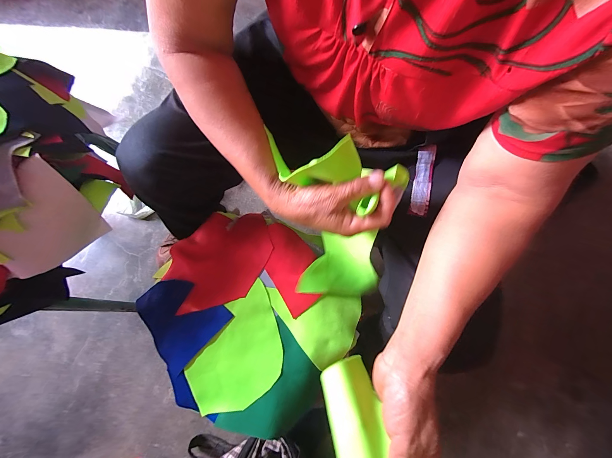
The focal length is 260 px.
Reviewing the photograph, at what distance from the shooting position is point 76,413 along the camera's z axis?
25.49 inches

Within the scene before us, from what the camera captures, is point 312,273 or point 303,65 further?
point 312,273

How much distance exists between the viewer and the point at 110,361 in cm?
67.9

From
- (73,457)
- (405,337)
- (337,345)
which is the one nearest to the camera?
(405,337)

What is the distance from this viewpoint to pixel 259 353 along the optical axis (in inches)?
15.65

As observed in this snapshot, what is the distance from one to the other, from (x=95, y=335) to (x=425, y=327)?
2.698 feet

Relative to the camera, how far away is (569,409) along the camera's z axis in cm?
61.1

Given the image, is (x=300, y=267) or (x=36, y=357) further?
(x=36, y=357)

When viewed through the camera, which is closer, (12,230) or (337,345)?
(12,230)

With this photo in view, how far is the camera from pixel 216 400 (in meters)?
0.386

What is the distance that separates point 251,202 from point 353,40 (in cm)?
58.3

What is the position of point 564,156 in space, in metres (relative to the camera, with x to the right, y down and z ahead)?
(0.204, -0.057, 0.208)

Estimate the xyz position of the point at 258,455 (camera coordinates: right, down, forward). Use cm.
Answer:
(-10.2, 48.7, 56.6)

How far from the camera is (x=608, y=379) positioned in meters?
0.651

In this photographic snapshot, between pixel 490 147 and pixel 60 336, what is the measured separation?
100.7 centimetres

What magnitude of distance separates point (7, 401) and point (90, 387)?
0.188m

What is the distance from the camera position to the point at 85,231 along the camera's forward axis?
340 mm

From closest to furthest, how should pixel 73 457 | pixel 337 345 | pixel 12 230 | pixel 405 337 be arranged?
pixel 405 337, pixel 12 230, pixel 337 345, pixel 73 457

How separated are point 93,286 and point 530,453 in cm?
118.6

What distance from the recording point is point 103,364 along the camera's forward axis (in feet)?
2.218

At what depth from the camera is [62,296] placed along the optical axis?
404mm

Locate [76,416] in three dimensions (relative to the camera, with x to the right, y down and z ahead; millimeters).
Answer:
(-561, 461, 646)

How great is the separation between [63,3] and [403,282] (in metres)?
1.535
